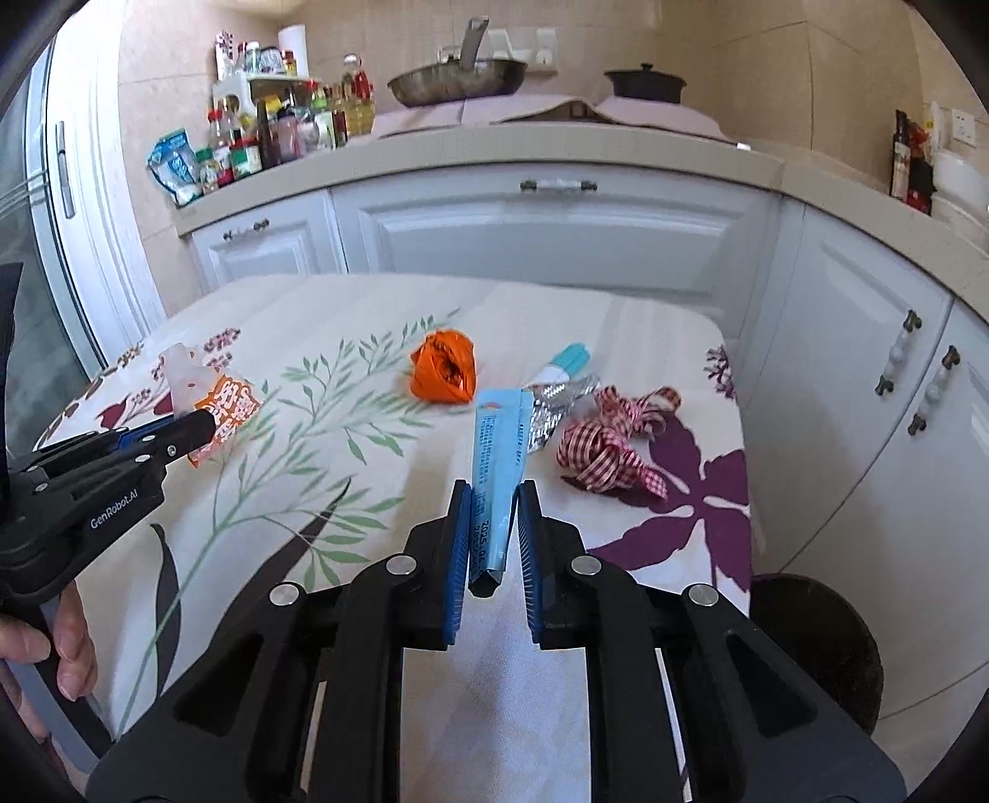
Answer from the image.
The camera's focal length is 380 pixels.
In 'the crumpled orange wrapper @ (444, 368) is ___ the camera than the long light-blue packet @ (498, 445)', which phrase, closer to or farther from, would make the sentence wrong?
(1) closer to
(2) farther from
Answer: 1
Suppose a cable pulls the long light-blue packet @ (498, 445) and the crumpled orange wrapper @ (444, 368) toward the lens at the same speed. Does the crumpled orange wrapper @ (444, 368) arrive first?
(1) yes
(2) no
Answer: 2
